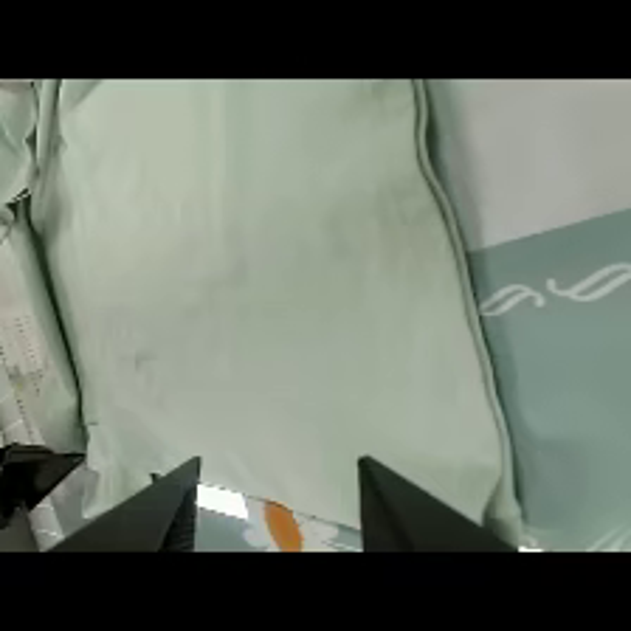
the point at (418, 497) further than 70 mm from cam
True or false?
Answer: true
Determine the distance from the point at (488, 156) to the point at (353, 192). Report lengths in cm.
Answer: 6.7 cm
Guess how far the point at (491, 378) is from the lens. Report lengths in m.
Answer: 0.241 m
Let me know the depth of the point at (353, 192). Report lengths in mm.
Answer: 270 mm
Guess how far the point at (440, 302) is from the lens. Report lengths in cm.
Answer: 25.0 cm
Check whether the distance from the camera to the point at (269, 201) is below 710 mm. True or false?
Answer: true
